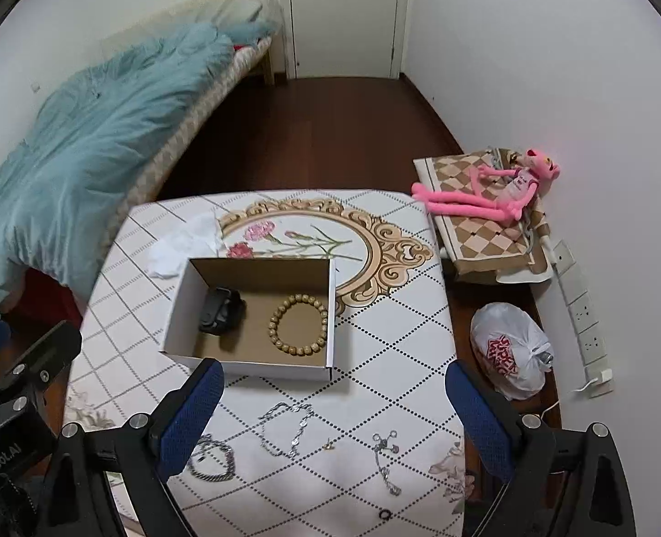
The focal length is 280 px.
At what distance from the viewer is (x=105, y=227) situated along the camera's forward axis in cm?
41.0

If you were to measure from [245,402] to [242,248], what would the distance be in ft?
0.710

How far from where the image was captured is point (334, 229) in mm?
414

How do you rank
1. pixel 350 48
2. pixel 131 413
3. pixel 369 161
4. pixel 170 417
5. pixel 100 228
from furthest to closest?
pixel 350 48
pixel 369 161
pixel 100 228
pixel 131 413
pixel 170 417

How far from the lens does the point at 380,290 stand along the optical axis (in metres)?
0.356

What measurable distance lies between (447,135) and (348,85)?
3.226 ft

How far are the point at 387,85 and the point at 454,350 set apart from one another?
2158 mm

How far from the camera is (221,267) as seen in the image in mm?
318

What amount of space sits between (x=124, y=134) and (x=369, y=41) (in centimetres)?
202.3

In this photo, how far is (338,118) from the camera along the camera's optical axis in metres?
1.463

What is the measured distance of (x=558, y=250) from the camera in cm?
60.3

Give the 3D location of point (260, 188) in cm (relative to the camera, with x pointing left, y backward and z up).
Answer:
(29.5, -112.3, 33.9)

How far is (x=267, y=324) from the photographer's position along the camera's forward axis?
1.081 feet

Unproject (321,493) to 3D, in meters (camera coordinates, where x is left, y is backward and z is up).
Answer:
(0.010, -0.222, -0.233)

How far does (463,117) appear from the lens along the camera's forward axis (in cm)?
109.2

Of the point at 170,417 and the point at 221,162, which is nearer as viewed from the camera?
the point at 170,417

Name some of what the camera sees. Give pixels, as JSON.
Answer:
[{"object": "silver necklace", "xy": [287, 429]}]
